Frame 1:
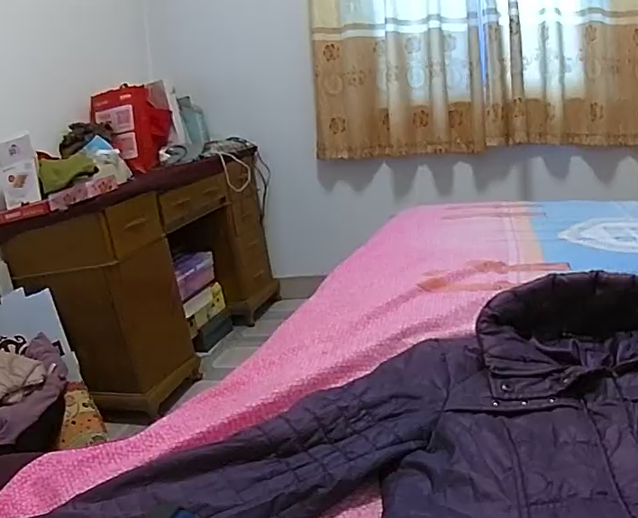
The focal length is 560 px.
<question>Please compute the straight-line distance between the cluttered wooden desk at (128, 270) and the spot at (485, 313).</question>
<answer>~4.4 feet.</answer>
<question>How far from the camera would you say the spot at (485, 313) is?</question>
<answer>~1.8 feet.</answer>
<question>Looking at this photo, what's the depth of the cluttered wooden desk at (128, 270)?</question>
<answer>~5.4 feet.</answer>
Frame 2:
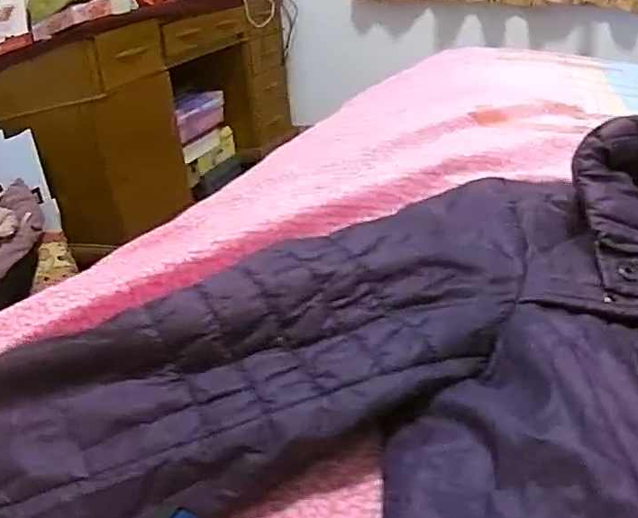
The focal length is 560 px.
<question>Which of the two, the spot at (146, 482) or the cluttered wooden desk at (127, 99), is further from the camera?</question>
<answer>The cluttered wooden desk at (127, 99).</answer>
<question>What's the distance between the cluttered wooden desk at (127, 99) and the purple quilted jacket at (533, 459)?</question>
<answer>~4.9 feet.</answer>
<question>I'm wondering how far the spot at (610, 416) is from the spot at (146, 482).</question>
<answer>~0.6 feet.</answer>
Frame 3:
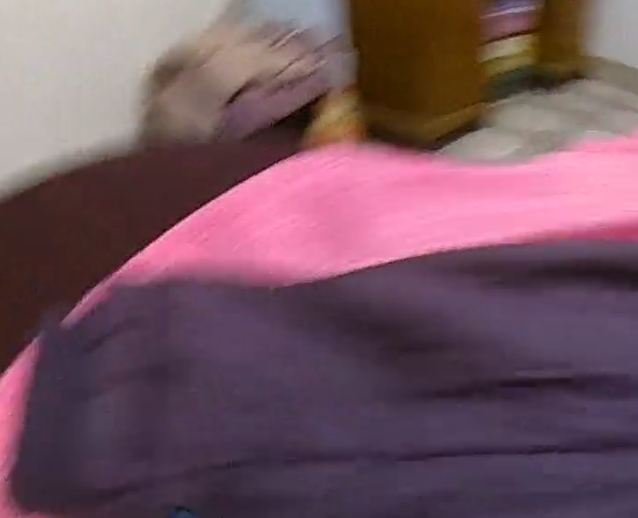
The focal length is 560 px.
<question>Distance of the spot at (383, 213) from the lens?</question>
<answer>~0.8 feet.</answer>
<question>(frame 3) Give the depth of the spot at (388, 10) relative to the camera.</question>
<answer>~4.4 feet.</answer>
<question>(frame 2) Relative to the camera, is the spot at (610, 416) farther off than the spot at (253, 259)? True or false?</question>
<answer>False.</answer>
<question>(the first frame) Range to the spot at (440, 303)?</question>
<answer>~2.5 feet.</answer>
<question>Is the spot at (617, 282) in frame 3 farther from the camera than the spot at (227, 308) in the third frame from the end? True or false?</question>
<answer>False.</answer>
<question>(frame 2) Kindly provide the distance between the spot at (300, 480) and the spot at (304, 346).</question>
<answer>~0.2 feet.</answer>
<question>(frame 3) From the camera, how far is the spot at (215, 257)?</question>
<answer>~0.8 feet.</answer>
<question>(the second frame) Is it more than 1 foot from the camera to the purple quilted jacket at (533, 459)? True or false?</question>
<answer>False.</answer>
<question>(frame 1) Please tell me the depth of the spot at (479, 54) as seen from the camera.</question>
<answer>~6.5 feet.</answer>
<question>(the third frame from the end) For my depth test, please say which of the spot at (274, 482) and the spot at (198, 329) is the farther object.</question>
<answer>The spot at (198, 329).</answer>
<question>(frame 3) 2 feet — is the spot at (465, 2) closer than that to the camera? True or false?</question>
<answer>False.</answer>
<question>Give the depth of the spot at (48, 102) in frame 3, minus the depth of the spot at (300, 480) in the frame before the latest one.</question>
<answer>3.4 feet.</answer>
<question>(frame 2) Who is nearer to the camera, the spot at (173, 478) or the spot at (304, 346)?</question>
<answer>The spot at (173, 478).</answer>
